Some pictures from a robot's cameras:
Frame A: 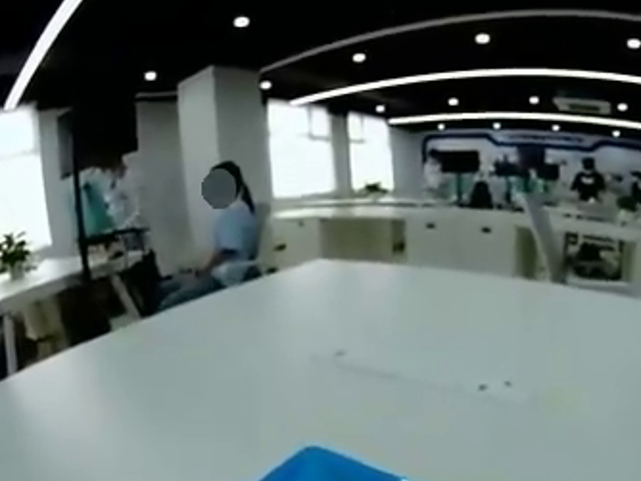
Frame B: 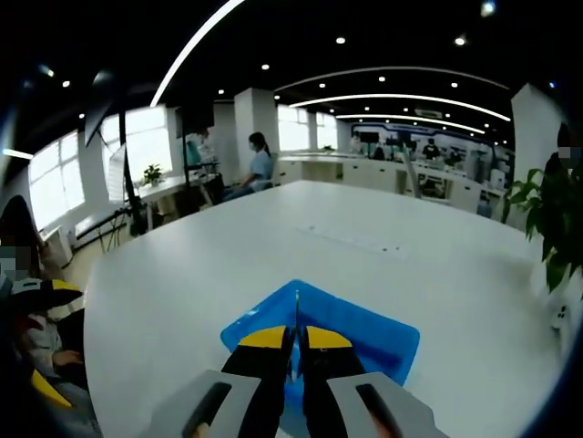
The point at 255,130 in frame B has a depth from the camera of 335cm.
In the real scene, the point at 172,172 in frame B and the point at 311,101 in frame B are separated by 384cm, point to point.
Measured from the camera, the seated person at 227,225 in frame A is 228cm away.
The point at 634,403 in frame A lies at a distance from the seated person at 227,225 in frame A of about 216cm.
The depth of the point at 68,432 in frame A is 37cm.
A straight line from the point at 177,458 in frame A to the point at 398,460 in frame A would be 21cm long.
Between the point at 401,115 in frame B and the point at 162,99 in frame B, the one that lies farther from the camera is the point at 401,115 in frame B.
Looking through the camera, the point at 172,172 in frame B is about 338cm away.
